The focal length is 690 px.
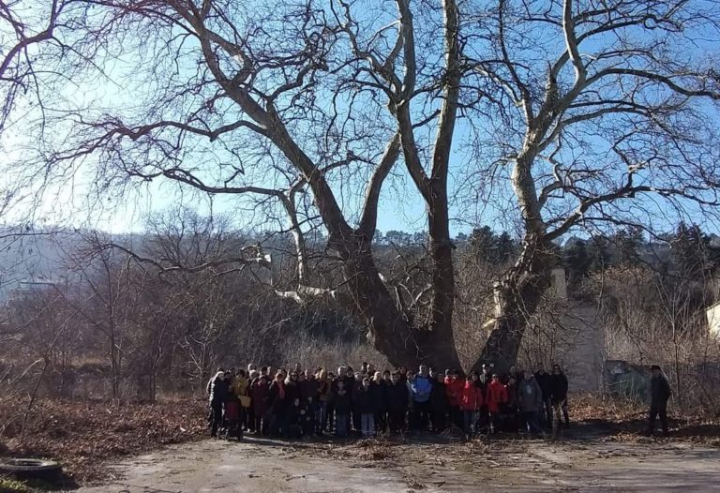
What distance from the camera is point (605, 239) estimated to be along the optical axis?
1688cm

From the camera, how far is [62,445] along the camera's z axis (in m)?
13.4

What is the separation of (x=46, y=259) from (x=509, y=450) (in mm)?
11659

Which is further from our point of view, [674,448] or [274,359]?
[274,359]

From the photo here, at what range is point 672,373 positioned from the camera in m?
23.1

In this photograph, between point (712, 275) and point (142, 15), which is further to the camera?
point (712, 275)

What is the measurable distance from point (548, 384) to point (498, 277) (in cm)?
298

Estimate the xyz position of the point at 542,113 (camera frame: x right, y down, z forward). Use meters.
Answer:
(4.35, -3.16, 16.52)

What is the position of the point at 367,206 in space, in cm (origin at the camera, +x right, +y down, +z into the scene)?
(20, -100, 1747)

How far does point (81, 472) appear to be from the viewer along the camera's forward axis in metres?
10.8

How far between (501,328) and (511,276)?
1462 millimetres

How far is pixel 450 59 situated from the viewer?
14.4 m

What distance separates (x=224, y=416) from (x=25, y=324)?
8124mm

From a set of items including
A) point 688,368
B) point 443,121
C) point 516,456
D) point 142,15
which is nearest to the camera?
point 142,15

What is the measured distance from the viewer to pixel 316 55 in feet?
41.2

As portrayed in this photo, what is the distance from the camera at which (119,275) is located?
28.6 metres

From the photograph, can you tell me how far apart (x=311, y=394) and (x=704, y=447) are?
8460mm

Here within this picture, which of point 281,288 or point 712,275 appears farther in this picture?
point 712,275

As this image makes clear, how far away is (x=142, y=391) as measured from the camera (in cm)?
3416

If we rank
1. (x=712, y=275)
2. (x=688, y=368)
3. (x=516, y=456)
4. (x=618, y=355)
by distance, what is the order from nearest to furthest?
(x=516, y=456) < (x=688, y=368) < (x=712, y=275) < (x=618, y=355)

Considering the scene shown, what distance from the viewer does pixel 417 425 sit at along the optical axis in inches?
674

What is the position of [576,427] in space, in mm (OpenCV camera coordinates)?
(5501, 4618, 17641)

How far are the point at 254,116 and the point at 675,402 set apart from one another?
49.6 feet
